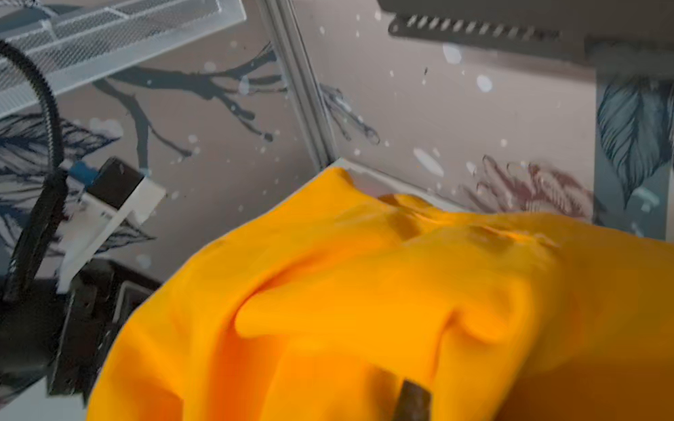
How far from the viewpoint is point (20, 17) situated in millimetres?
633

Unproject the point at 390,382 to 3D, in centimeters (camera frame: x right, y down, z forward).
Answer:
(1.1, 3.0, 9.4)

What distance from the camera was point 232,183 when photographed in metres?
0.879

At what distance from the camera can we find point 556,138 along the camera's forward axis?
518mm

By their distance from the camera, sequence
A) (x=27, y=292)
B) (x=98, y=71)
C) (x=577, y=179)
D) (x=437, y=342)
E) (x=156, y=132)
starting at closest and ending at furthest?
1. (x=437, y=342)
2. (x=27, y=292)
3. (x=577, y=179)
4. (x=98, y=71)
5. (x=156, y=132)

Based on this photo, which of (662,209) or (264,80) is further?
(264,80)

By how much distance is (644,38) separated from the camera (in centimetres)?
23.0

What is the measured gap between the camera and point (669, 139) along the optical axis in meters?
0.407

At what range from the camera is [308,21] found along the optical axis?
77.3cm

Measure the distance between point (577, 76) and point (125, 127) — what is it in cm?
63.7

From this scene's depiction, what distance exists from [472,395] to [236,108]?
808mm

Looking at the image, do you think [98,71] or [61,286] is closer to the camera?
[61,286]

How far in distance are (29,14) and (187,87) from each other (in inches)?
8.07

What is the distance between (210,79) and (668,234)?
2.305 ft

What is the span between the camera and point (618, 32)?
23.9cm

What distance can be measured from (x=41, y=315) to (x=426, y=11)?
0.340 metres

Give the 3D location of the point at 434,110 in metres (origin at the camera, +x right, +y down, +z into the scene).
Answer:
(0.147, -0.140, 0.659)

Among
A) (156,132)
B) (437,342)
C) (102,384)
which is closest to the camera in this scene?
(437,342)

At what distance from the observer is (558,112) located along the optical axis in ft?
1.625

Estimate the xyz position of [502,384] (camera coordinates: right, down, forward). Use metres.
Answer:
(0.027, 0.026, 0.075)

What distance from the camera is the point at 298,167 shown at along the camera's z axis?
94.9 centimetres

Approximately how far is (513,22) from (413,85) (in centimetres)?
37.7

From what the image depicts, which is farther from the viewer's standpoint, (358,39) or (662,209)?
(358,39)
